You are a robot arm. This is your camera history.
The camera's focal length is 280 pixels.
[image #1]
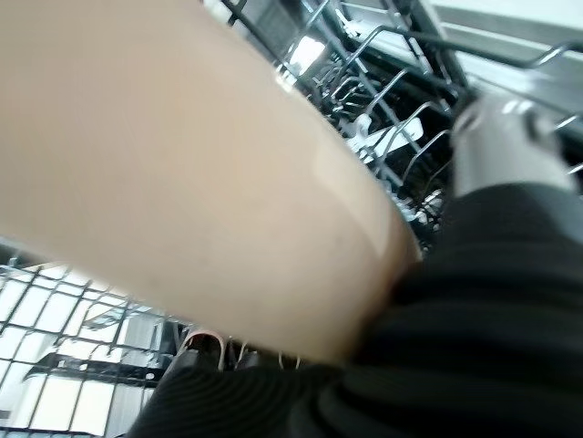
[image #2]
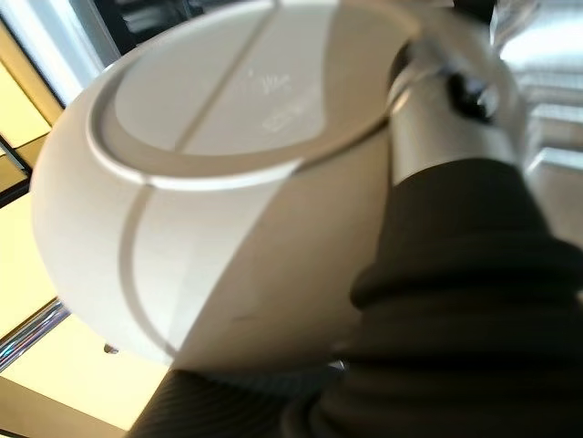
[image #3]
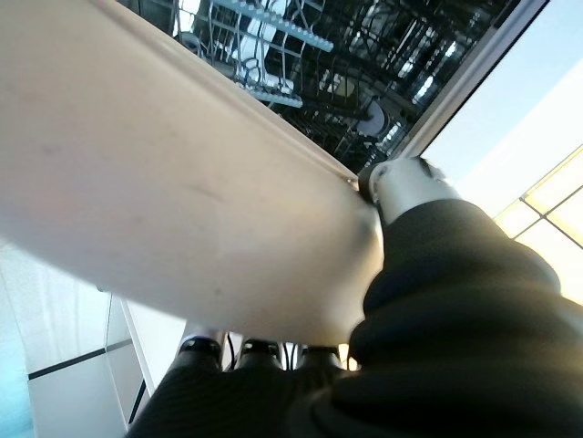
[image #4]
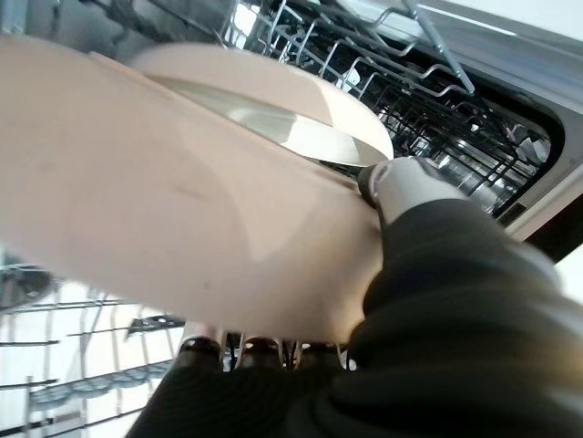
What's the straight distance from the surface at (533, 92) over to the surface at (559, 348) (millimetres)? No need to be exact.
281 mm
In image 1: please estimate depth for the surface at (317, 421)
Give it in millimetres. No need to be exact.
50 mm
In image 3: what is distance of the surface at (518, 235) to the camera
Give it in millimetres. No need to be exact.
665 mm
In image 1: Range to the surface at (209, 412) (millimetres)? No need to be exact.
58 mm
